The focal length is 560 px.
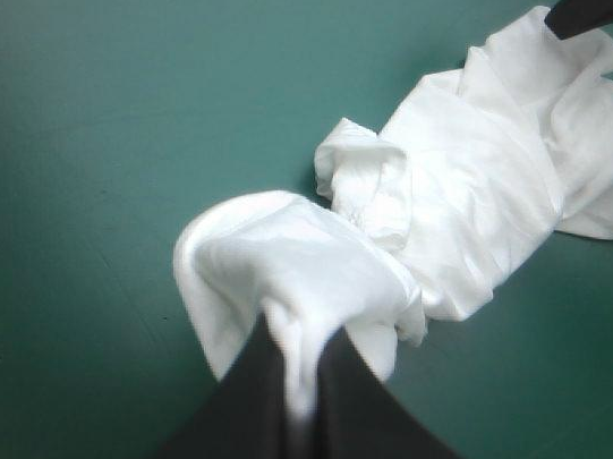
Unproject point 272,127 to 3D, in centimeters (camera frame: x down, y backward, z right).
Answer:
(-6.8, -37.1, -2.3)

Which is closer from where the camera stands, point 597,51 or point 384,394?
point 384,394

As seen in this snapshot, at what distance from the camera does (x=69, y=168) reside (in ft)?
1.114

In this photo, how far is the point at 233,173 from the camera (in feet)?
1.174

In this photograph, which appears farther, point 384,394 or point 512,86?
point 512,86

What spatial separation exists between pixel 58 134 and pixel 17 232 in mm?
65

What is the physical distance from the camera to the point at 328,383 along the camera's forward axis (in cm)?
8.8

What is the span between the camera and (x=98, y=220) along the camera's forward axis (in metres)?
0.335

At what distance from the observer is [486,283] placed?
1.098 ft

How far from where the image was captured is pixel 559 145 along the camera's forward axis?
0.362 metres

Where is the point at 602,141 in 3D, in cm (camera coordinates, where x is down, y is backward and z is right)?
(-5.7, -36.3, 18.9)

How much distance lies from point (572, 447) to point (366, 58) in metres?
0.285

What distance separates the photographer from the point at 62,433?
0.303m

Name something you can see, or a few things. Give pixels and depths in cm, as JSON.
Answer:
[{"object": "T-shirt", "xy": [473, 187], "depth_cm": 34.2}]

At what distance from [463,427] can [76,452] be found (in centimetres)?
21.9

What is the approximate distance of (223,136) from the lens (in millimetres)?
363

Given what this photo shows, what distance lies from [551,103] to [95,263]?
0.308 meters
